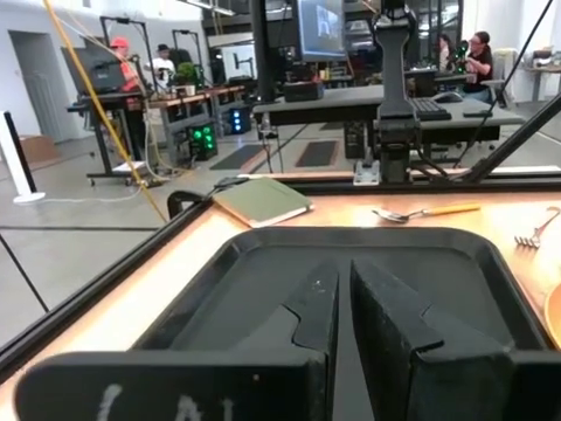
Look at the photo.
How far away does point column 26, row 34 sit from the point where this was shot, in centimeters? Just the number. 542.5
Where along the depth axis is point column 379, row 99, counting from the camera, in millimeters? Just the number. 1112
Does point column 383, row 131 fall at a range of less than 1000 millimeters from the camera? yes
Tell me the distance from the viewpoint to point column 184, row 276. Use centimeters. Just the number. 50.0
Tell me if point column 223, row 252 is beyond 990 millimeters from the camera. no
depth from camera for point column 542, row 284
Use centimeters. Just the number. 38.7
